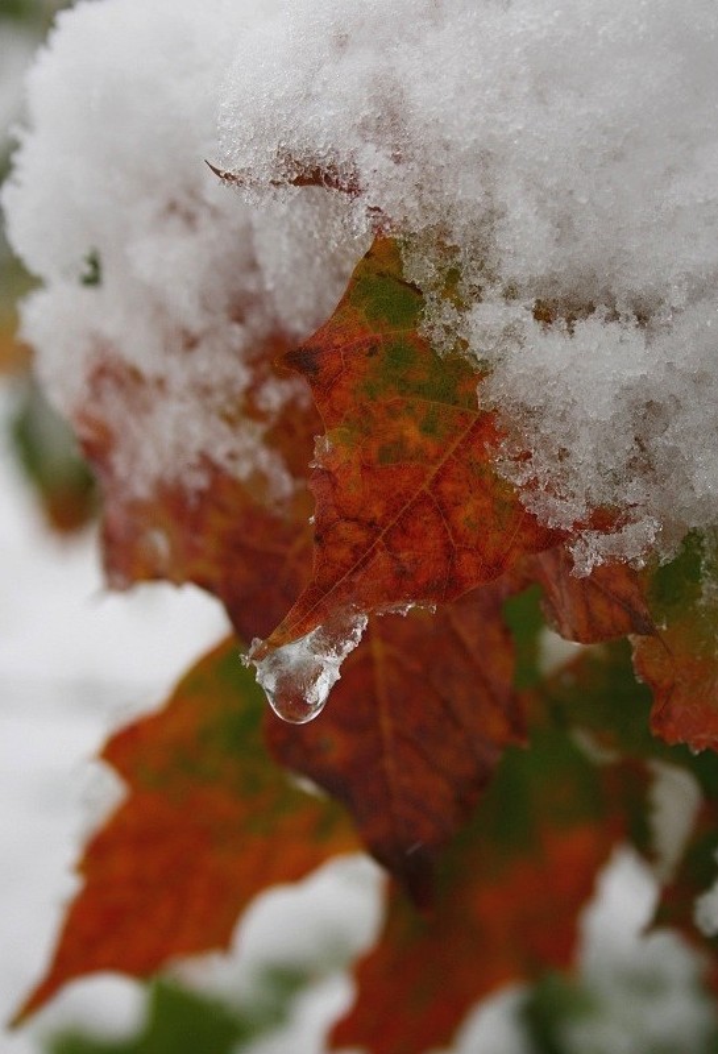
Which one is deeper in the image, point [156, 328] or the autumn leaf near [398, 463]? point [156, 328]
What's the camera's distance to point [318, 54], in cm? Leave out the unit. 18.9
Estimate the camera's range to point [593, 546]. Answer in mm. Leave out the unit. 182
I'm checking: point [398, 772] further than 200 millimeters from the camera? yep
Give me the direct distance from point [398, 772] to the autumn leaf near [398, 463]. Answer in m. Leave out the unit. 0.069
